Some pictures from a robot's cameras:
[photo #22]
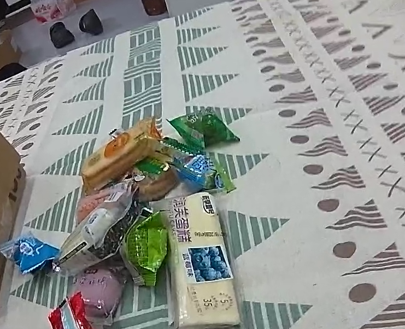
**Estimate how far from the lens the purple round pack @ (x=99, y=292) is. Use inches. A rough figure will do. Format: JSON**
{"estimate_in": 11}

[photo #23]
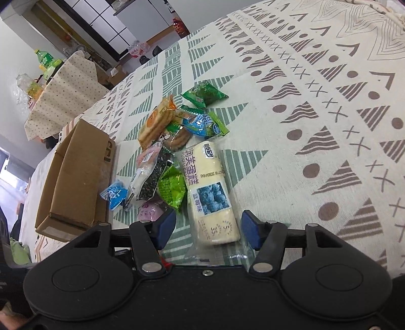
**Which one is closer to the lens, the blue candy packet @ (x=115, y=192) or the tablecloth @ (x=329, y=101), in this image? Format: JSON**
{"estimate": "tablecloth"}

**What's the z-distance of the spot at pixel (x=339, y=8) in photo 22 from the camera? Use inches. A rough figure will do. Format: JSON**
{"estimate_in": 22}

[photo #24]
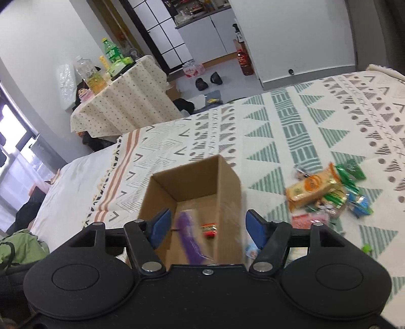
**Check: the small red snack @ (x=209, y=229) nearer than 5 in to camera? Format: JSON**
{"estimate": false}

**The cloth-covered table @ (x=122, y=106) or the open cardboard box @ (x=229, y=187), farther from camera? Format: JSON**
{"estimate": "cloth-covered table"}

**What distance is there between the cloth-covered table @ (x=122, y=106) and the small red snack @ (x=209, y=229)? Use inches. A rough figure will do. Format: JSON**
{"estimate_in": 29}

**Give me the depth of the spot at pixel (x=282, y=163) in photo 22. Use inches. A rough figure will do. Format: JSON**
{"estimate_in": 14}

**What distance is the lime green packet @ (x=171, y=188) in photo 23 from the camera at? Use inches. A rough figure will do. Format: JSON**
{"estimate_in": 8}

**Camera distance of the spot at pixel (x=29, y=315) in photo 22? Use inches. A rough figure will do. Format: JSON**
{"estimate_in": 12}

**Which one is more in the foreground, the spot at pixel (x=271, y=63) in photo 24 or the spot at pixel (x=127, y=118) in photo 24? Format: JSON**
{"estimate": "spot at pixel (x=127, y=118) in photo 24"}

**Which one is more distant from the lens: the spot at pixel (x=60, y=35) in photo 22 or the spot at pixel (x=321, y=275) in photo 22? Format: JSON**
{"estimate": "spot at pixel (x=60, y=35) in photo 22"}

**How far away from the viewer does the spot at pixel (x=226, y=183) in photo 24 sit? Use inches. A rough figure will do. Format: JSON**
{"estimate_in": 11}

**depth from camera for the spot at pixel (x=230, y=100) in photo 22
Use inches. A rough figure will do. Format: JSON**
{"estimate_in": 18}

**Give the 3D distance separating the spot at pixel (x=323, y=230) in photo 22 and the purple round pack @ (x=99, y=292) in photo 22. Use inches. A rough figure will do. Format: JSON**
{"estimate_in": 7}

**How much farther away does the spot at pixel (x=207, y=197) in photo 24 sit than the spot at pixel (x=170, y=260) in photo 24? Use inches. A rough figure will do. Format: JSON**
{"estimate_in": 3}

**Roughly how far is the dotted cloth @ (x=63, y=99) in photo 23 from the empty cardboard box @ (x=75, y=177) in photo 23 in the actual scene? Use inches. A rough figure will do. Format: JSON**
{"estimate_in": 31}

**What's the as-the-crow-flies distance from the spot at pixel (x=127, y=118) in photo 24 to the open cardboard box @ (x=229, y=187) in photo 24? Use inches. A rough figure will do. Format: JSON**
{"estimate_in": 30}

